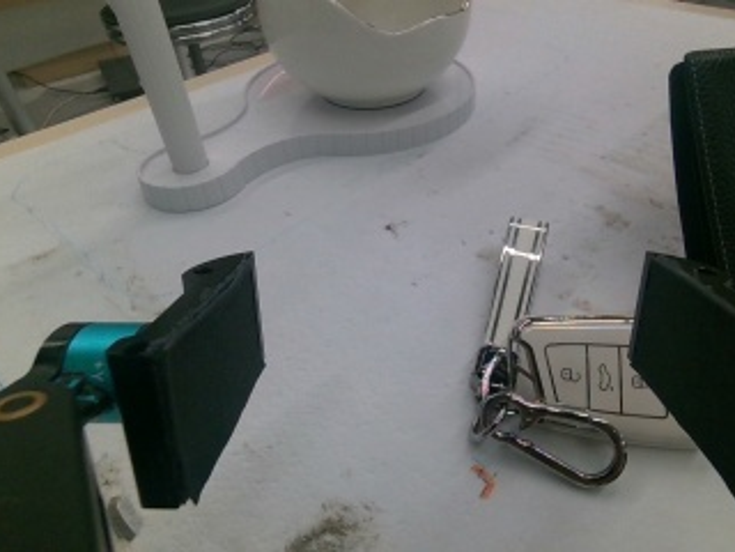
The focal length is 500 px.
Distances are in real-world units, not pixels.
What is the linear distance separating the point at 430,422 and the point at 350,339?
0.049 metres

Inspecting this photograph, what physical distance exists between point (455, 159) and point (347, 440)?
19.3 centimetres

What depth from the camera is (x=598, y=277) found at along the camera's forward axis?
220 mm

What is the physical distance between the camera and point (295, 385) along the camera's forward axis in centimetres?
18.8

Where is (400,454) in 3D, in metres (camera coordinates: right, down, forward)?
(0.011, 0.059, 0.165)

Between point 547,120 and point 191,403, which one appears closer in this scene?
point 191,403

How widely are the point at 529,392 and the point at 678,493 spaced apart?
5.3cm

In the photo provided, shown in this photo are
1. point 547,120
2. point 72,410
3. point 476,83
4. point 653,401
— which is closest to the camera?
point 72,410

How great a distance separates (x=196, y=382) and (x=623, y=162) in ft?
0.956

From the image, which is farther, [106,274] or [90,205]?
[90,205]

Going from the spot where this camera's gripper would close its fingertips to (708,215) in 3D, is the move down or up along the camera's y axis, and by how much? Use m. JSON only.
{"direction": "up", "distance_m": 0.031}

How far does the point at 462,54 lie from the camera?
1.435ft

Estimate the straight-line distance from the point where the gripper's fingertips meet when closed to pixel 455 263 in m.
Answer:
0.124

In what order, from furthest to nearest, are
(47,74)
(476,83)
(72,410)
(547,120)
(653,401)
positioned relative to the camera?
(47,74) > (476,83) > (547,120) > (653,401) > (72,410)

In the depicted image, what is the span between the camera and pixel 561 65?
1.339 ft

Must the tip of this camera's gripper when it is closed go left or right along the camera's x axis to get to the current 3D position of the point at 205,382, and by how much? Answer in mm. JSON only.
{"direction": "left", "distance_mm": 44}

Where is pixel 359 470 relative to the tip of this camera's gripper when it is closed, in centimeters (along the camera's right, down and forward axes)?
(-2.0, 5.7, 5.0)

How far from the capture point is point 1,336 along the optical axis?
21.7 centimetres

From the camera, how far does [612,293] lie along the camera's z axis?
0.211 m

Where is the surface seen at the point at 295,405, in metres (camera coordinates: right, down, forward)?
(-0.026, 0.047, 0.181)

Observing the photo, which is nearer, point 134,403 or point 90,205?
point 134,403

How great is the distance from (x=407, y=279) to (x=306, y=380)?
0.067 meters

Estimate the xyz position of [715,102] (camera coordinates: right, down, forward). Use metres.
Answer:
(0.140, -0.070, 0.189)

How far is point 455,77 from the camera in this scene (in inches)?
14.42

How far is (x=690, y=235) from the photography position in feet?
0.653

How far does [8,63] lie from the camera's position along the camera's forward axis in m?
1.436

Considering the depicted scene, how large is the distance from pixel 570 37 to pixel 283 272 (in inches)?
15.45
